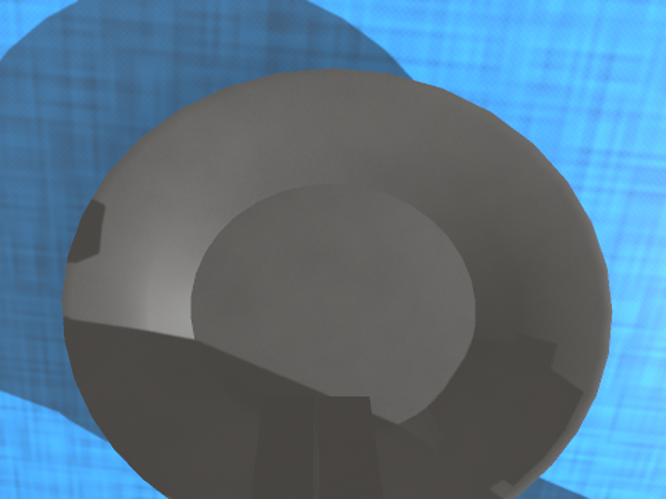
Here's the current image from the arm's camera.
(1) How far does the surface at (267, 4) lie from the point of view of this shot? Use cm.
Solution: 18.9 centimetres, roughly.
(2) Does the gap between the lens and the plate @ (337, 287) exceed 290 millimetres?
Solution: No.
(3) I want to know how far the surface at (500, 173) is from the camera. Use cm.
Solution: Around 18.9 centimetres.
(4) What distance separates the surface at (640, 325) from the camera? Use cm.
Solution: Its depth is about 22.4 centimetres.
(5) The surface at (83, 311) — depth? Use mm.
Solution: 204 millimetres.
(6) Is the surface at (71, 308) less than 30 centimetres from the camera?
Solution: Yes.
